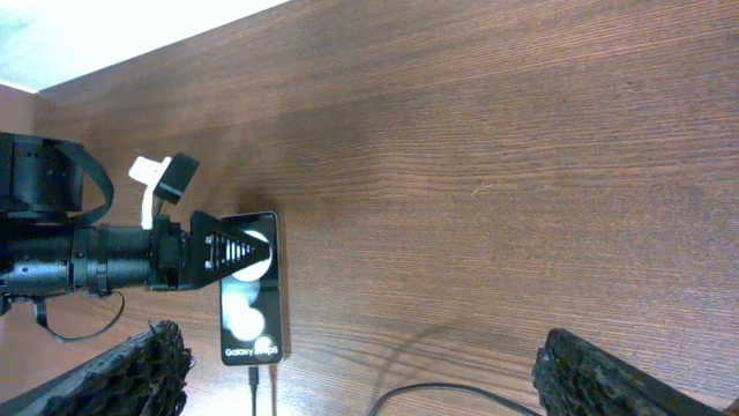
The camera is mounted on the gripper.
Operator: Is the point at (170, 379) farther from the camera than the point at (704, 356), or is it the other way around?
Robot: The point at (704, 356).
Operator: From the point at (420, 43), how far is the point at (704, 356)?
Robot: 0.337 m.
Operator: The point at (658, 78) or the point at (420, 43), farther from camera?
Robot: The point at (420, 43).
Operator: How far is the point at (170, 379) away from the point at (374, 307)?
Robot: 0.283 m.
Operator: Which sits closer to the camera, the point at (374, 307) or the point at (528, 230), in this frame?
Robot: The point at (528, 230).
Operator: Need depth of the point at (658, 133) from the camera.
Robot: 0.272 m.
